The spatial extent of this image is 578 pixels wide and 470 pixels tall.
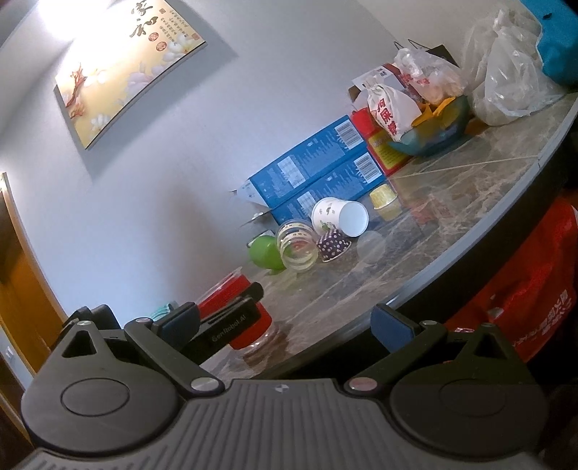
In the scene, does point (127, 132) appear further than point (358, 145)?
Yes

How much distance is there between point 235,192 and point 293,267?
0.586 metres

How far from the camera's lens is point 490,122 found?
364 mm

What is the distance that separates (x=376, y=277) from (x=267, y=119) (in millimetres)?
816

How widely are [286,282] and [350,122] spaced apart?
1.535 ft

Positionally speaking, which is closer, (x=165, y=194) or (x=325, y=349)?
(x=325, y=349)

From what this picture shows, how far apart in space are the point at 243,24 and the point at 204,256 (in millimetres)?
950

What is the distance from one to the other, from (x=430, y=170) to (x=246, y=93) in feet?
2.382

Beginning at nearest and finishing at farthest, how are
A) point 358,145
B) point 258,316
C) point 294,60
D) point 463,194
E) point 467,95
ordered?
point 258,316 → point 463,194 → point 467,95 → point 358,145 → point 294,60

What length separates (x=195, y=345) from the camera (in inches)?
6.72

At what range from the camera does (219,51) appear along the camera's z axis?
0.843 m

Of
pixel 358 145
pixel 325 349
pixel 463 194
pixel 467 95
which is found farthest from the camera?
pixel 358 145

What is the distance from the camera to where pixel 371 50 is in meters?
0.843

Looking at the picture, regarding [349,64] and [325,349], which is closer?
[325,349]

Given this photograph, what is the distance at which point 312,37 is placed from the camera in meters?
0.836

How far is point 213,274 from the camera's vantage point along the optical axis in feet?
3.165

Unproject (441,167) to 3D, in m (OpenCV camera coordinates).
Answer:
(0.270, -0.125, 0.396)

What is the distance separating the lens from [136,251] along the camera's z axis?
0.954m

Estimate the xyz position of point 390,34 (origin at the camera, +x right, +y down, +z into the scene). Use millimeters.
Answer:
(446, -866, 827)

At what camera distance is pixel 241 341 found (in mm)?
258

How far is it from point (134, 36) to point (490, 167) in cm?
132.6

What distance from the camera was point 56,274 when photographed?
970 millimetres

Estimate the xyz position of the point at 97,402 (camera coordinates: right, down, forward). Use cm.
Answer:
(-4.0, 3.5, 3.9)
